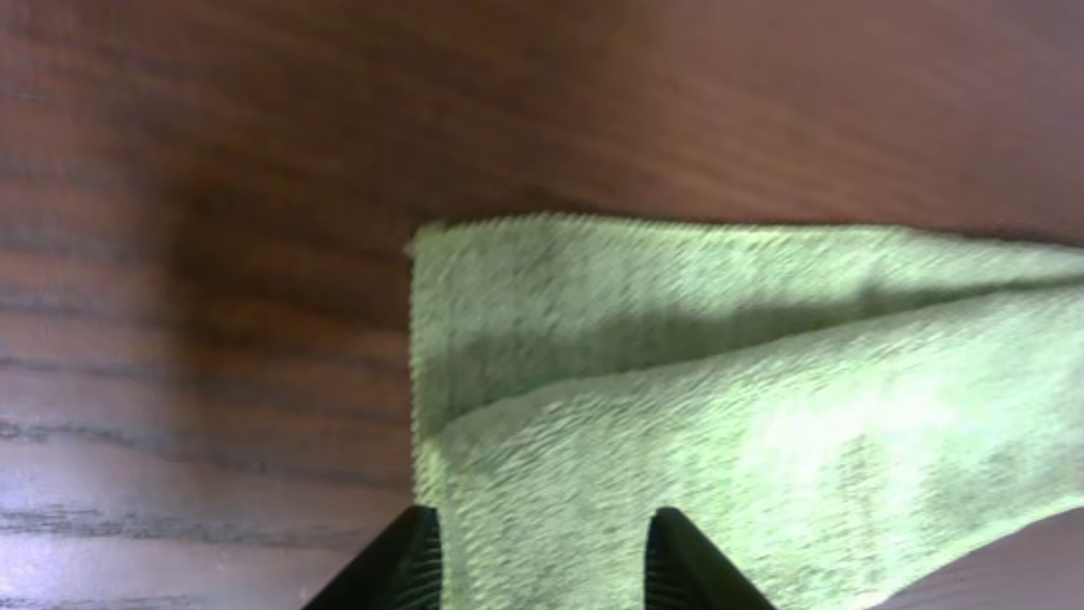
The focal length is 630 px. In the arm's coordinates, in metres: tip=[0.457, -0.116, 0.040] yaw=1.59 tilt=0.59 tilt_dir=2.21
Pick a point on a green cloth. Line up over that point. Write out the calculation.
Green cloth: at (860, 390)
Going straight down, the gripper lands at: (440, 455)
Offset right in the picture: about 0.123 m
Offset up in the picture: about 0.003 m
Picture right, in the arm's axes = (cos(yaw), sin(yaw)) = (cos(1.59), sin(1.59)) = (-0.019, 1.000)
Picture up, in the arm's axes = (-sin(yaw), cos(yaw)) = (-1.000, -0.019)
Move = offset right * picture right + offset up * picture up = 0.123 * (-0.019, 1.000) + 0.003 * (-1.000, -0.019) = (-0.005, 0.123) m
Goal = tip + move = (0.457, -0.116) + (-0.005, 0.123) = (0.452, 0.007) m
Length of the move = sqrt((-0.005)^2 + 0.123^2) = 0.123 m
Lined up before the move (within 0.02 m)? 0.123 >= 0.02, so no
